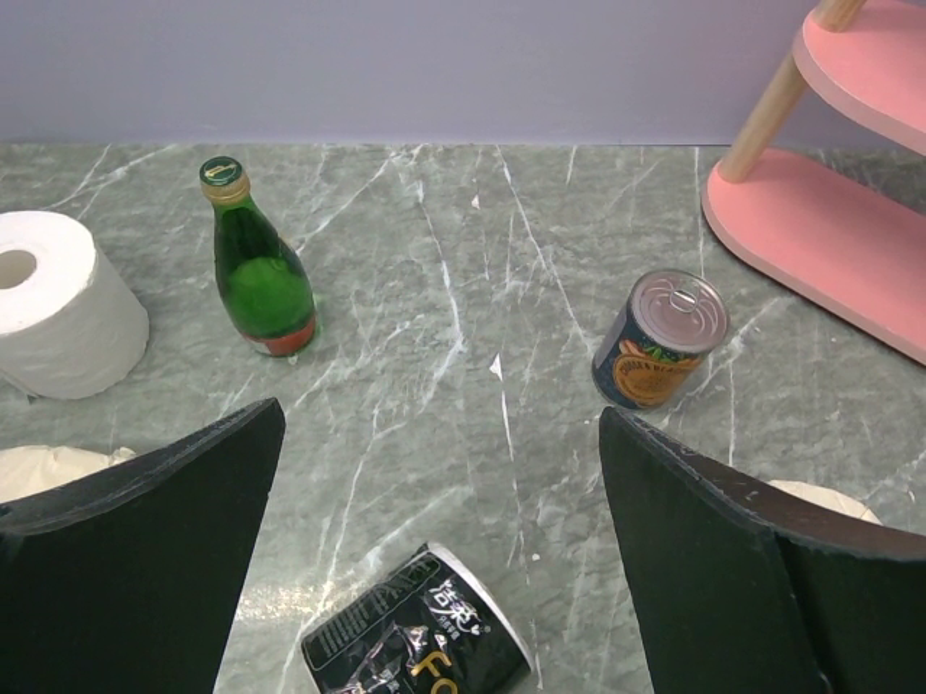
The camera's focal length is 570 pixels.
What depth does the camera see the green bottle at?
16.0 in
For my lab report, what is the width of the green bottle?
2.1 in
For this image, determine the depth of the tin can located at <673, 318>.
16.2 in
